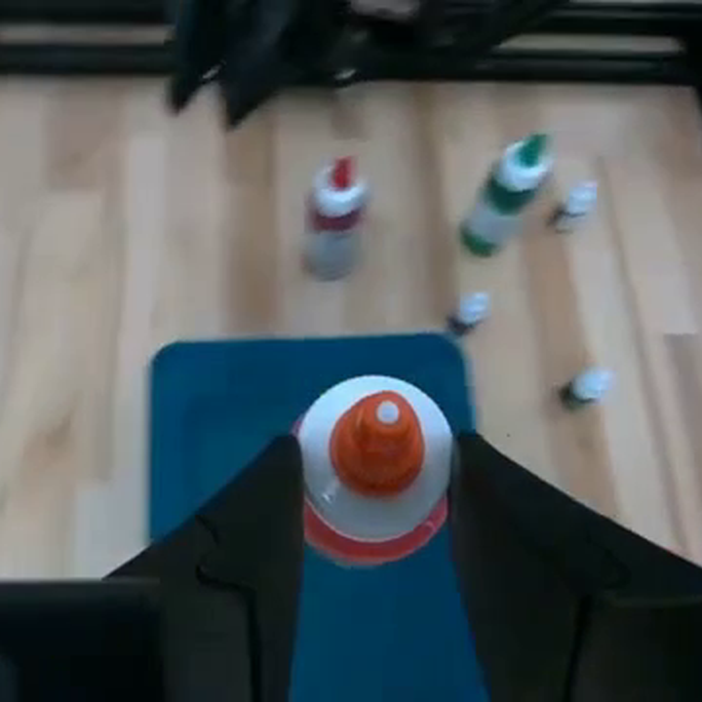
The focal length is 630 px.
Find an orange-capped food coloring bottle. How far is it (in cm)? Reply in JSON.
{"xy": [373, 428], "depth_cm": 9.7}
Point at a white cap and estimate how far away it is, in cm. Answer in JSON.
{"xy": [589, 387], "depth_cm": 40.9}
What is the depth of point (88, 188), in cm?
48.0
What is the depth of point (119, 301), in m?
0.449
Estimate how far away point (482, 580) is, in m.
0.084
